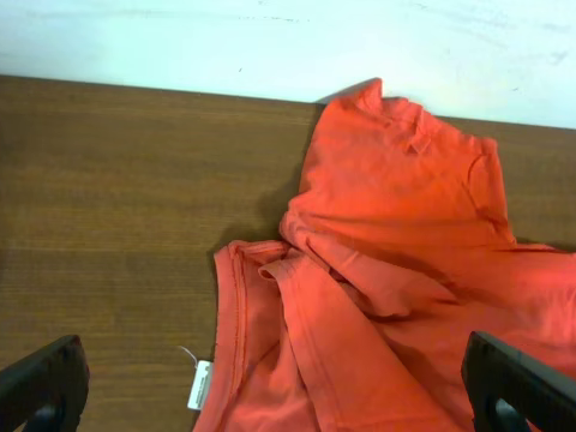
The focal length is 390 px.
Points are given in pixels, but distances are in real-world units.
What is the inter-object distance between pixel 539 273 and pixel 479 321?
0.283 ft

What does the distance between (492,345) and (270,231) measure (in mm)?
244

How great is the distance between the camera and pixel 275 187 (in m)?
0.335

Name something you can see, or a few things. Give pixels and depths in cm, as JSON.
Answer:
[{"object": "white wall", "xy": [252, 35], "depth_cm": 28.9}, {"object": "white tag", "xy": [198, 384], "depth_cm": 27.1}]

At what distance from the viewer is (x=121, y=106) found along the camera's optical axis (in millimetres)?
326

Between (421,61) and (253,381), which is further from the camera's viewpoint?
(421,61)

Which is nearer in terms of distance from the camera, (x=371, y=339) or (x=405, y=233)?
(x=371, y=339)

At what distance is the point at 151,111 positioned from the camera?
1.083 ft

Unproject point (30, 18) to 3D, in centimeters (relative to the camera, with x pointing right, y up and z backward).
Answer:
(-17.7, 13.6, -26.2)

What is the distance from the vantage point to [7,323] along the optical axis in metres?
0.256

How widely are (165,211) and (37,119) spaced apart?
127 mm

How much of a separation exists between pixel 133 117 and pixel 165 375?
0.680 feet

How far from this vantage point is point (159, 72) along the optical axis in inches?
12.59

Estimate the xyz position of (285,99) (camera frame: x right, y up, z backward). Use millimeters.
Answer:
(-3, 109, -365)

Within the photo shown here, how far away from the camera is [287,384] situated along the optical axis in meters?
0.282

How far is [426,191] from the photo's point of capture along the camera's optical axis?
1.179ft

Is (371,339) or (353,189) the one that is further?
(353,189)

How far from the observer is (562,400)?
65 millimetres
